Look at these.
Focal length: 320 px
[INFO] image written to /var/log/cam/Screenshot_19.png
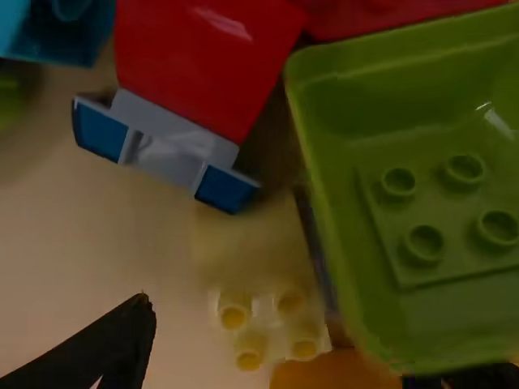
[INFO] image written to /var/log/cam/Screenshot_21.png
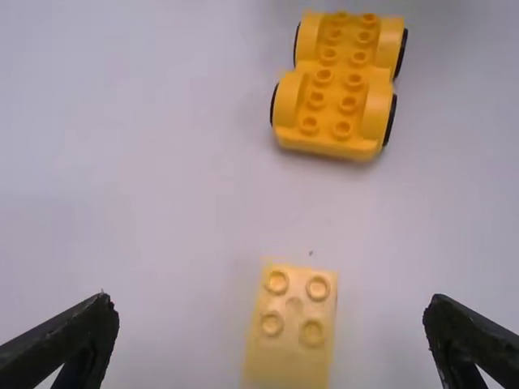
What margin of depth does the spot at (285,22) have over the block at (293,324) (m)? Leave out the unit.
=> 0.10
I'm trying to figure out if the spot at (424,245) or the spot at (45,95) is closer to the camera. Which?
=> spot at (424,245)
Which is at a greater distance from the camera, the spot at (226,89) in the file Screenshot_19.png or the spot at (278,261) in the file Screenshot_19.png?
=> spot at (278,261) in the file Screenshot_19.png
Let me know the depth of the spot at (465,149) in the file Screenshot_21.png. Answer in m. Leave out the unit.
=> 0.16
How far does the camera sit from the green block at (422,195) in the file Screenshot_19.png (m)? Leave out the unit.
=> 0.08
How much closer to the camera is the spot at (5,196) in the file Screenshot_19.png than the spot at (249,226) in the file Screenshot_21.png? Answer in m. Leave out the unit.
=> 0.06
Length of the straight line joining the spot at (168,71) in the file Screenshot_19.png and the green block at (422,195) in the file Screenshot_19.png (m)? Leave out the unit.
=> 0.07
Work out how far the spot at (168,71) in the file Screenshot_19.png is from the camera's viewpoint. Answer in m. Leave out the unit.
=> 0.07
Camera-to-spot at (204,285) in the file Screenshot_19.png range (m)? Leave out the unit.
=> 0.09
